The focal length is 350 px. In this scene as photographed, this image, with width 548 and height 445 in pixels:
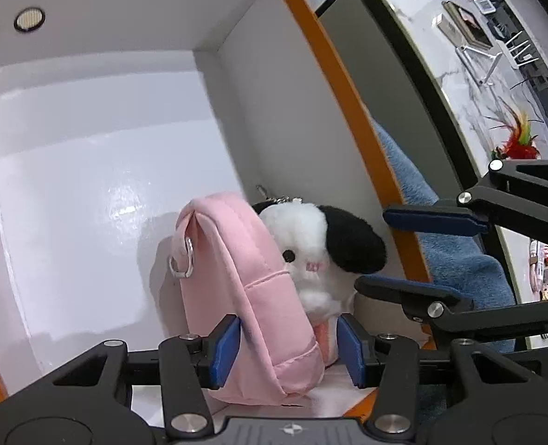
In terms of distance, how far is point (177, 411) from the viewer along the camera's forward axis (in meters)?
0.064

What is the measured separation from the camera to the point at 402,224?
179 millimetres

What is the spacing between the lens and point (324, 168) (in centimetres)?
23.8

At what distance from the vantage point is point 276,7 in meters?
0.231

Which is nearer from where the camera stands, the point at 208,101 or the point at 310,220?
the point at 310,220

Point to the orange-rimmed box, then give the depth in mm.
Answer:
(339, 70), 207 mm

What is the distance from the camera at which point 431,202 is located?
9.55 inches

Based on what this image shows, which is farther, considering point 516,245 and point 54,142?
point 516,245

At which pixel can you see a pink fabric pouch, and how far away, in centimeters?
(244,302), 15.2 centimeters

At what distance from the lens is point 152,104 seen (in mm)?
245

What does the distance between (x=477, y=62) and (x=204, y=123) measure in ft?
2.635

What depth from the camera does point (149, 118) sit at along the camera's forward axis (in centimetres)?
24.1

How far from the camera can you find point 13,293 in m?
0.159

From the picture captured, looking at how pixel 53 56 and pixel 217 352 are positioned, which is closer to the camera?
pixel 217 352

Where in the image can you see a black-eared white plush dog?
[317, 251]

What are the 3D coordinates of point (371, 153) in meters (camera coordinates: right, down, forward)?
(0.060, -0.043, 0.204)

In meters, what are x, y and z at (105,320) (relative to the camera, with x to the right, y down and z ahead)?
(-0.103, 0.057, 0.186)

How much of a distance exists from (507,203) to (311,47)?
163mm

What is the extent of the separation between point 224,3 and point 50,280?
9.33 inches

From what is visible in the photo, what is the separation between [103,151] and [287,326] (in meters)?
0.169
